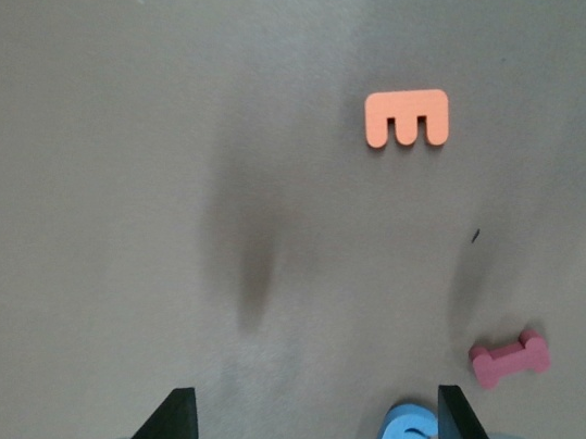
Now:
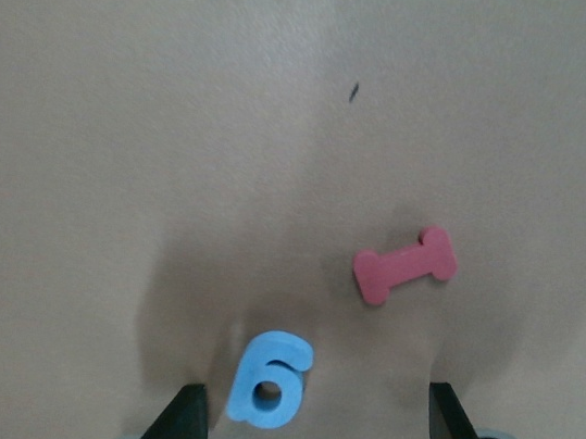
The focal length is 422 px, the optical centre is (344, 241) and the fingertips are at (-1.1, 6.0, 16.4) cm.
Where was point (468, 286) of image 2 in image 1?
[554, 375]
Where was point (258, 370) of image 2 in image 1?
[398, 435]
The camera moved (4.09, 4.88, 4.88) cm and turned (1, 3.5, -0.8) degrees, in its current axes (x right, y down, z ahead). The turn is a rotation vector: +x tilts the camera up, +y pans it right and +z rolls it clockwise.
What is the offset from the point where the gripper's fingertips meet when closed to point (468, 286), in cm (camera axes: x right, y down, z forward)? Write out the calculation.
Same point in image 1: (554, 375)
Lens distortion: small
With the camera's turn undone = (554, 375) rotated by (-1, -3.5, 0.8) degrees = (522, 382)
Shift in y = 382 - 286 = 96 px
Pixels from centre = 382 - 241 = 141 px
Depth = (focal length * move down - pixels from centre * move ahead) / shift = (422 * 4.88 - 141 * 4.88) / 96 = (2059.36 - 688.08) / 96 = 1371.28 / 96 = 14.3 cm
Right of the camera = (x - centre x) * depth / focal length = (468 - 344) * 14.3 / 422 = 4.2 cm
Down from the camera = (y - centre y) * depth / focal length = (286 - 241) * 14.3 / 422 = 1.5 cm
Offset = (right, down, depth) - fingertips = (4.2, 1.5, 14.3) - (-1.1, 6.0, 16.4) = (5.3, -4.5, -2.1) cm
Between the fingers? no
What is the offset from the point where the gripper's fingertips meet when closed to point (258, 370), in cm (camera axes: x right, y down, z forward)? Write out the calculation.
Same point in image 1: (398, 435)
Lens distortion: small
With the camera's turn undone = (398, 435) rotated by (-1, -3.5, 0.8) degrees = (370, 443)
Shift in x = 370 - 258 = 112 px
Pixels from centre = 370 - 344 = 26 px
Depth = (focal length * move right - pixels from centre * move ahead) / shift = (422 * 4.09 - 26 * 4.88) / 112 = (1725.98 - 126.88) / 112 = 1599.1 / 112 = 14.3 cm
Right of the camera = (x - centre x) * depth / focal length = (258 - 344) * 14.3 / 422 = -2.9 cm
Down from the camera = (y - centre y) * depth / focal length = (370 - 241) * 14.3 / 422 = 4.4 cm
Offset = (right, down, depth) - fingertips = (-2.9, 4.4, 14.3) - (-1.1, 6.0, 16.4) = (-1.8, -1.6, -2.1) cm
Between the fingers? no
